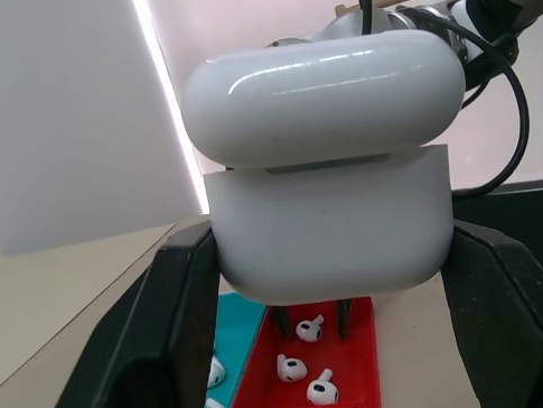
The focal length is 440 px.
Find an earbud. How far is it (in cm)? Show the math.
Position in the image: (291, 368)
Opposite edges: (277, 368), (306, 368)
Size in pixels = 306 − 277 = 29 px
Physical size ≈ 1.9 cm
Depth = focal length × physical size / size in pixels = 440 × 1.9 / 29 = 28.8 cm
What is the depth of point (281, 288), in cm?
8.8
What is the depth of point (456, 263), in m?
0.088
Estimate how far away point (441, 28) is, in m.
0.317
